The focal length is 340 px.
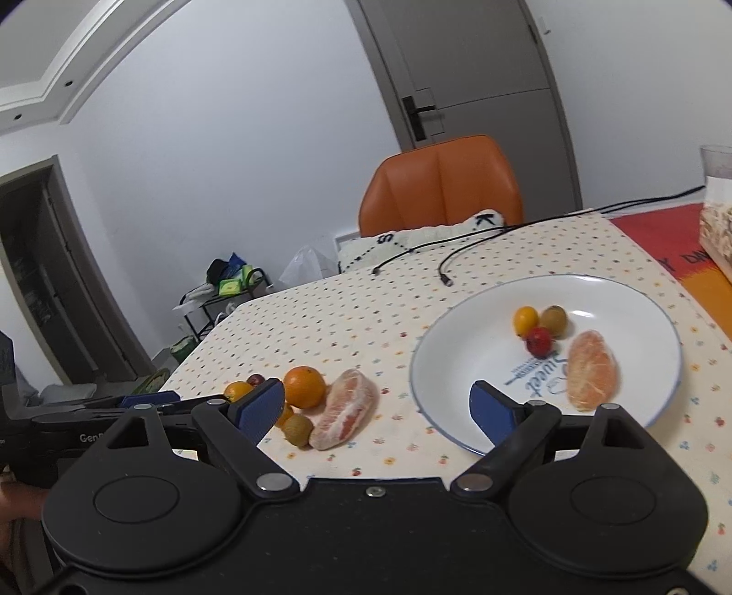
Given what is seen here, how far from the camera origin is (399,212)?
0.968 meters

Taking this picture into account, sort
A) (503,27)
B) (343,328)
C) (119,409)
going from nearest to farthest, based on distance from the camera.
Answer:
1. (119,409)
2. (343,328)
3. (503,27)

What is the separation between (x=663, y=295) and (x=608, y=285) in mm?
84

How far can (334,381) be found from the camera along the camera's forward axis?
338 mm

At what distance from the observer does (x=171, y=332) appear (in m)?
2.435

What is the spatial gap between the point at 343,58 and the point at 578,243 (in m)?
1.591

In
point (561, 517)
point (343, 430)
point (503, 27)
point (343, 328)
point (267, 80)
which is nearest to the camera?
point (561, 517)

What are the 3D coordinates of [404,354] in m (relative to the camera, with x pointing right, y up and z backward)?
(0.029, -0.052, -0.341)

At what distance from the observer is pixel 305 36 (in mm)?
1364

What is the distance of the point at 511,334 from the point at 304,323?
0.987ft

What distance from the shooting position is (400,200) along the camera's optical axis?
958mm

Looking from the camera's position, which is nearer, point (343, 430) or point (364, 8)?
point (343, 430)

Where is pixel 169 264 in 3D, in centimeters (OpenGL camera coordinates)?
(-148.7, 27.0, -213.2)

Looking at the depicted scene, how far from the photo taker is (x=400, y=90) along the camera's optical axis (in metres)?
1.460

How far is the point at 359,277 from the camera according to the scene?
58.6 cm

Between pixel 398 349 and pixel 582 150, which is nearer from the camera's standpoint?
pixel 398 349

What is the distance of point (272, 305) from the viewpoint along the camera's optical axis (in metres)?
0.608

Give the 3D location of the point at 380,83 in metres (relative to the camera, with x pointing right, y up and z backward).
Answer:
(0.021, 1.090, -1.453)

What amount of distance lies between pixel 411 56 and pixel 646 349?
67.37 inches

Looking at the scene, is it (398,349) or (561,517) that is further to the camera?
(398,349)

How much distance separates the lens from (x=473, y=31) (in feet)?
4.091

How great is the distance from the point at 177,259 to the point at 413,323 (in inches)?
89.07

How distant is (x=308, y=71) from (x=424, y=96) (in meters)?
0.624
